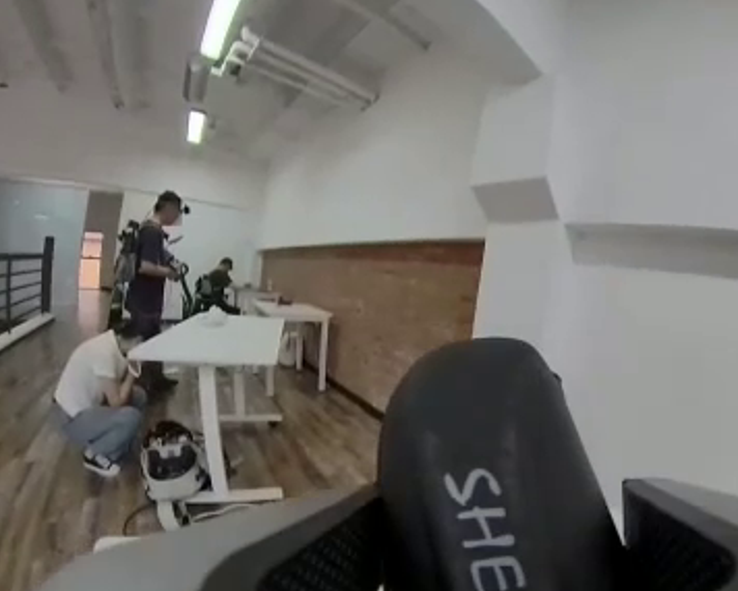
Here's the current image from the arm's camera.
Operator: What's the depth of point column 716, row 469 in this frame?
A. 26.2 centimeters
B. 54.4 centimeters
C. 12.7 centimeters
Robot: B.
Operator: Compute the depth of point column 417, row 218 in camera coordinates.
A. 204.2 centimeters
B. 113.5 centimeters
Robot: A.
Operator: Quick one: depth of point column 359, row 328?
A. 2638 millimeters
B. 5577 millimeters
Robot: A.
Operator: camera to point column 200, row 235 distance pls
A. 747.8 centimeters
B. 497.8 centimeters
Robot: B.
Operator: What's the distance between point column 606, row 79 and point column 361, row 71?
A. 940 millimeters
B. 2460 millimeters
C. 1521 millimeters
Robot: B.
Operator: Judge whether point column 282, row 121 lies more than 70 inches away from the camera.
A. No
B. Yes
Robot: B.
